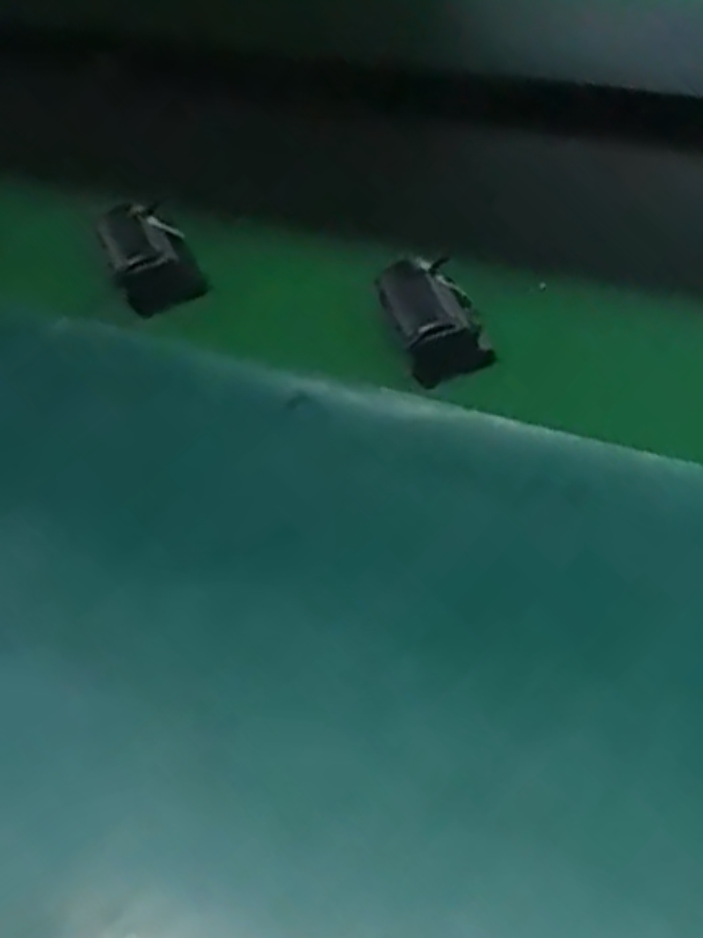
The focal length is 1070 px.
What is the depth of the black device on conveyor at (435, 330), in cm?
59.3
